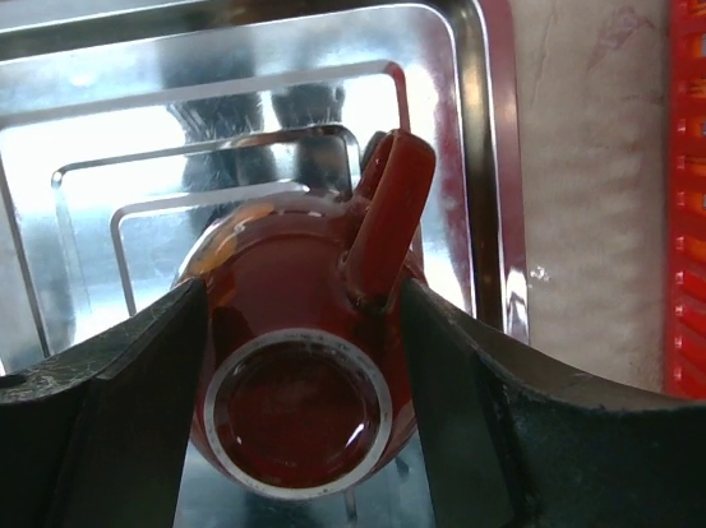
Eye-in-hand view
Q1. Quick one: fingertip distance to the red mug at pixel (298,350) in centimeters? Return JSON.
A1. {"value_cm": 1.9}

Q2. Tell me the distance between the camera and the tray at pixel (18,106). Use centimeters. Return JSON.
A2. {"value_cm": 20.8}

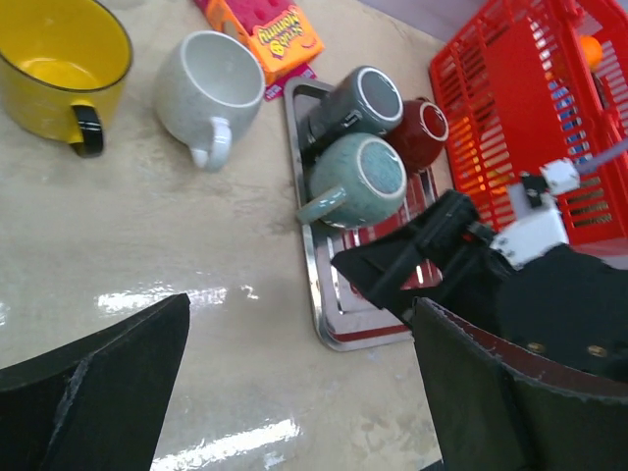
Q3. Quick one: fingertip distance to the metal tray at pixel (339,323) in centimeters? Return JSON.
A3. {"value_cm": 29.9}

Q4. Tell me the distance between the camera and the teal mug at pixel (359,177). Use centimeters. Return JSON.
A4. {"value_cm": 39.6}

